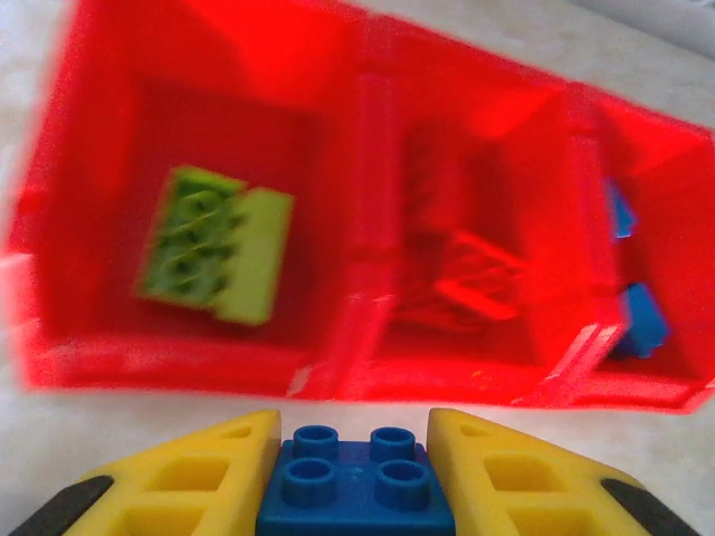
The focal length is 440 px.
Q: Any idea how wide the lime green lego seen at (215, 259) is, in cm?
A: 6
Q: From this photo, how wide is the lime green studded plastic brick seen at (190, 248), in cm?
A: 3
Q: Okay, and how long is the lime green studded plastic brick seen at (190, 248), in cm?
A: 7
Q: Who's farther from the camera here, the blue lego seen at (649, 332) or the lime green lego seen at (215, 259)?
A: blue lego
